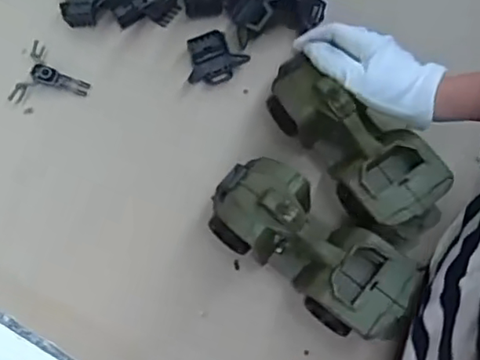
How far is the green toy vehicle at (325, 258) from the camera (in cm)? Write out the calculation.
Edges: (220, 181), (406, 324)
Actual size ≈ 21.2 cm
Apparent size = √((406 − 220)² + (324 − 181)²) = 235 px
Focal length ≈ 590 px
Distance from the camera = focal length × actual size ÷ apparent size = 590 × 21.2 ÷ 235 = 53.2 cm
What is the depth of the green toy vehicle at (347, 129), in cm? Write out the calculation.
Edges: (272, 83), (439, 199)
Actual size ≈ 18.9 cm
Apparent size = √((439 − 272)² + (199 − 83)²) = 203 px
Distance from the camera = focal length × actual size ÷ apparent size = 590 × 18.9 ÷ 203 = 54.9 cm
